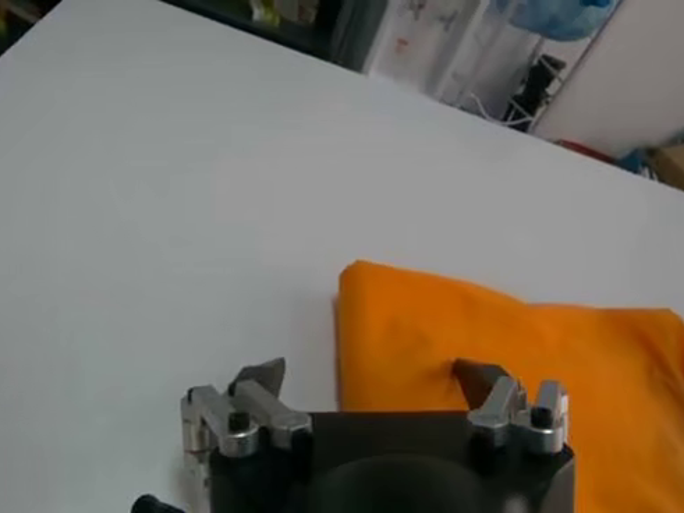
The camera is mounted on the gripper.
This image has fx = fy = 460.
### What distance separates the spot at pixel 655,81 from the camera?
1968 mm

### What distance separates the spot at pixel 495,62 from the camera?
1850 mm

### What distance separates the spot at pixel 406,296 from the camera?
268 mm

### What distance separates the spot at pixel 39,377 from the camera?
186 mm

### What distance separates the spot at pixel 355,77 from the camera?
525 mm

